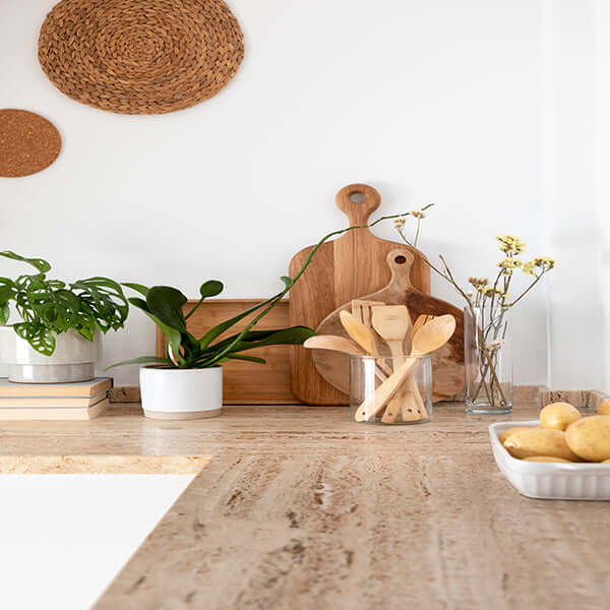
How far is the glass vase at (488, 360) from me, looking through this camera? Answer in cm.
It's about 191.1 cm away.
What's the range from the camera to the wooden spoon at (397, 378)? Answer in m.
1.799 m, roughly.
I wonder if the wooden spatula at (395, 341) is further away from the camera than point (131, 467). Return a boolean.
True
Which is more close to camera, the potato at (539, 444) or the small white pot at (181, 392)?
The potato is the nearer one.
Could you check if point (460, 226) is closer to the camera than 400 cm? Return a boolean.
True
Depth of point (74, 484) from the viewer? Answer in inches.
Estimated at 68.7 in.
